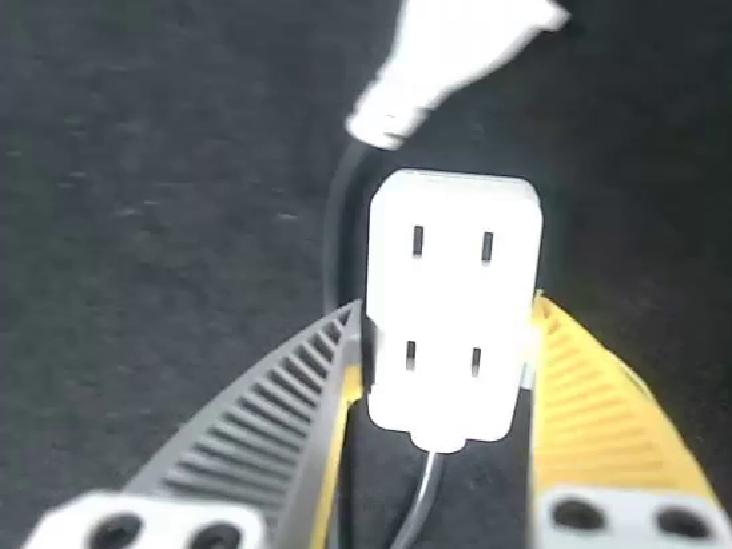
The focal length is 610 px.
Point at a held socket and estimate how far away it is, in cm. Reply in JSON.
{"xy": [452, 299], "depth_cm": 11.1}
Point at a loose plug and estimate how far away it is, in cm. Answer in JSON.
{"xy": [462, 20], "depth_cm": 10.0}
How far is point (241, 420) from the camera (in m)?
0.092
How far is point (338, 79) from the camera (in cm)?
11.1
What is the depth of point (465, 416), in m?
0.119
